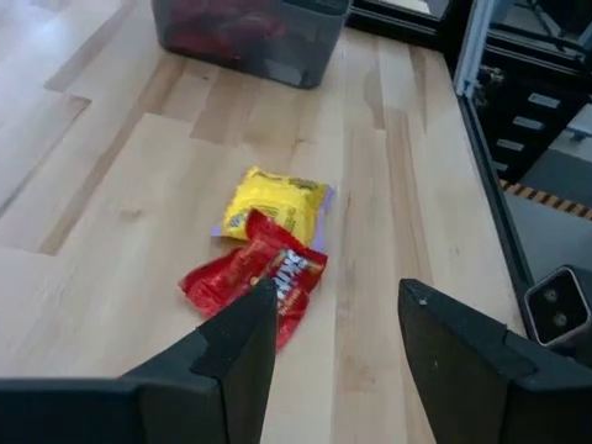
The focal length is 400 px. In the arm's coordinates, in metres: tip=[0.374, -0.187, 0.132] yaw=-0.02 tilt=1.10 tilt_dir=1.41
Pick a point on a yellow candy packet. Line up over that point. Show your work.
Yellow candy packet: at (290, 197)
Where the gripper would land: (254, 430)
Gap right in the picture: about 0.009 m
Gap up in the picture: about 0.149 m
Picture right, in the arm's axes = (cos(yaw), sin(yaw)) = (cos(-0.02), sin(-0.02)) = (1.000, -0.020)
Picture up, in the arm's axes = (-sin(yaw), cos(yaw)) = (0.020, 1.000)
Move = gap right * picture right + gap up * picture up = 0.009 * (1.000, -0.020) + 0.149 * (0.020, 1.000) = (0.012, 0.149) m
New position = tip + move = (0.374, -0.187) + (0.012, 0.149) = (0.386, -0.038) m
Distance to move = sqrt(0.012^2 + 0.149^2) = 0.149 m
Lined up to begin with (within 0.02 m)? 0.149 >= 0.02, so no
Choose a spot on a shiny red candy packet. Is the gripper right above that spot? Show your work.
Shiny red candy packet: at (276, 258)
Where the gripper would land: (254, 430)
Gap right in the picture: about 0.002 m
Gap up in the picture: about 0.094 m
Picture right, in the arm's axes = (cos(yaw), sin(yaw)) = (cos(-0.02), sin(-0.02)) = (1.000, -0.020)
Picture up, in the arm's axes = (-sin(yaw), cos(yaw)) = (0.020, 1.000)
Move = gap right * picture right + gap up * picture up = 0.002 * (1.000, -0.020) + 0.094 * (0.020, 1.000) = (0.004, 0.094) m
New position = tip + move = (0.374, -0.187) + (0.004, 0.094) = (0.378, -0.093) m
Distance to move = sqrt(0.004^2 + 0.094^2) = 0.094 m
Lined up (within 0.02 m)? 0.094 >= 0.02, so no
